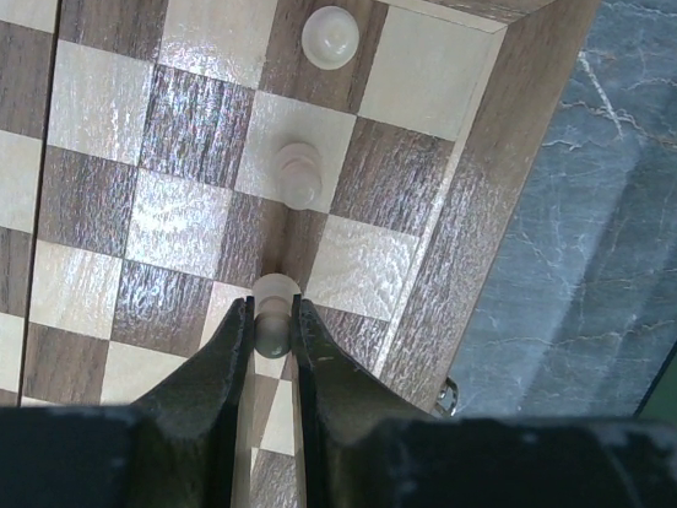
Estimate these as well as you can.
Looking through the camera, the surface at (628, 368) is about 0.221m away.
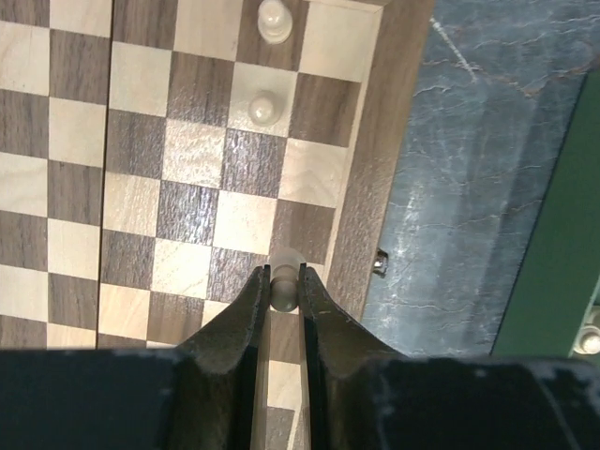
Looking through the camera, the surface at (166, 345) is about 0.225m away.
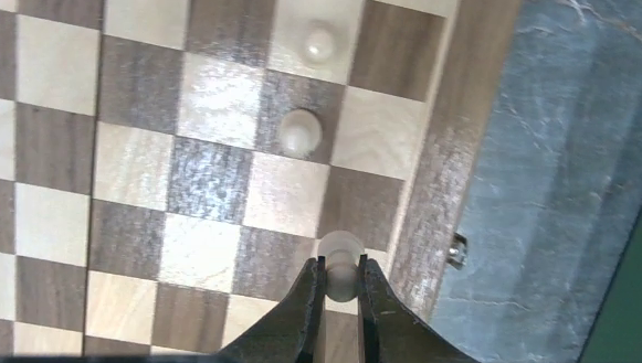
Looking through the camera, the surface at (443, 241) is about 0.192m away.
